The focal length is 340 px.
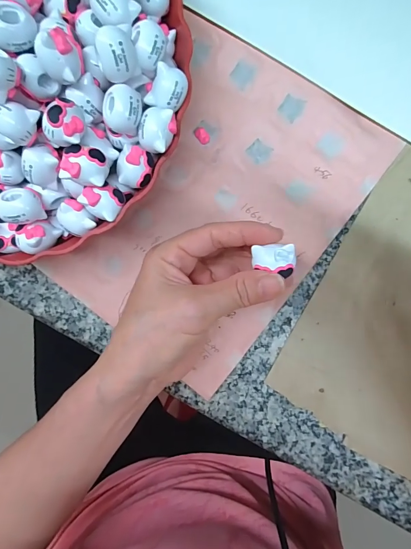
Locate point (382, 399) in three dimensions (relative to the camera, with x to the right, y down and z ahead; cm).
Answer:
(13.6, 9.6, 26.1)

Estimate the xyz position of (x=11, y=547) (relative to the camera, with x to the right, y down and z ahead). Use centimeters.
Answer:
(-13.6, 19.1, 23.8)

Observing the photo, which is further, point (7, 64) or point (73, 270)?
point (73, 270)

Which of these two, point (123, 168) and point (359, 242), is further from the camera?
point (359, 242)

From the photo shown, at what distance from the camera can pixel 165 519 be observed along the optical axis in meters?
0.321

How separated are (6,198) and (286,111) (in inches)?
8.15

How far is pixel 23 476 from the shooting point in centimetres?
24.3

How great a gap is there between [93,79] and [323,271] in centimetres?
20.4

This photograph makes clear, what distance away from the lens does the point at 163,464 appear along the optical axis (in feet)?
1.310

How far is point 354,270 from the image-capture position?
261mm

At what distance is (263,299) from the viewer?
20.0cm

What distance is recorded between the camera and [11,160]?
0.218m

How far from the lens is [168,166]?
0.876ft

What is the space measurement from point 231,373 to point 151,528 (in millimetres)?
181

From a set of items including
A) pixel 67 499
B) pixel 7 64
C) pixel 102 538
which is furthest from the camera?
pixel 102 538

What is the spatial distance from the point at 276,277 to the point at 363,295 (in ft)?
0.355

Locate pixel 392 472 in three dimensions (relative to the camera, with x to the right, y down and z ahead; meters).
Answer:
(0.144, 0.152, 0.262)

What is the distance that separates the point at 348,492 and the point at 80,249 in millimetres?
281

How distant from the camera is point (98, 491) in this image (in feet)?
1.300

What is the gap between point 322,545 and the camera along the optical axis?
0.366 m

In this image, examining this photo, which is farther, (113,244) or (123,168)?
(113,244)

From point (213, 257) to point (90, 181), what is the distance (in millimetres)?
93

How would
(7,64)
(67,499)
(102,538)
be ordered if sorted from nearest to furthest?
(7,64) → (67,499) → (102,538)
